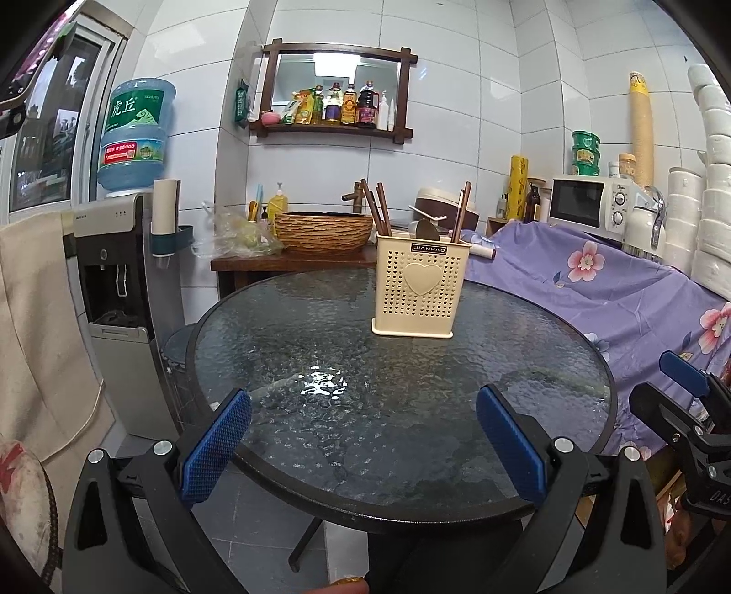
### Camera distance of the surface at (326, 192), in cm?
Somewhere near 125.8 cm.

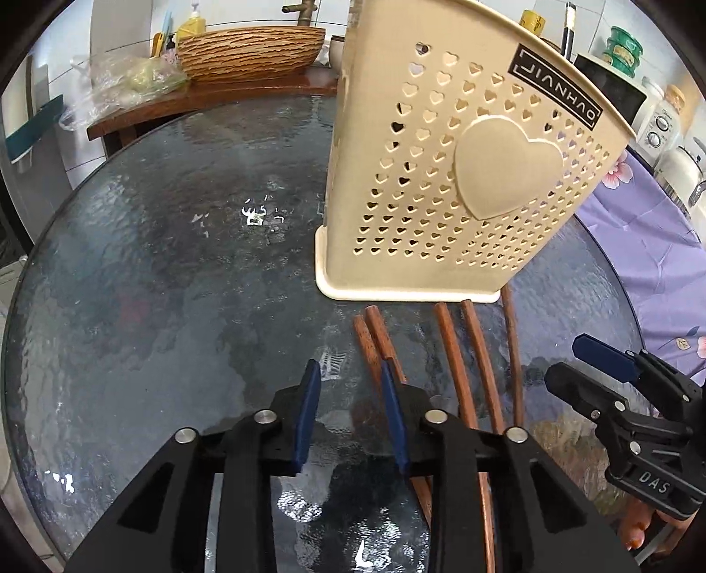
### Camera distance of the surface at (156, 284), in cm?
Somewhere near 14.0 cm.

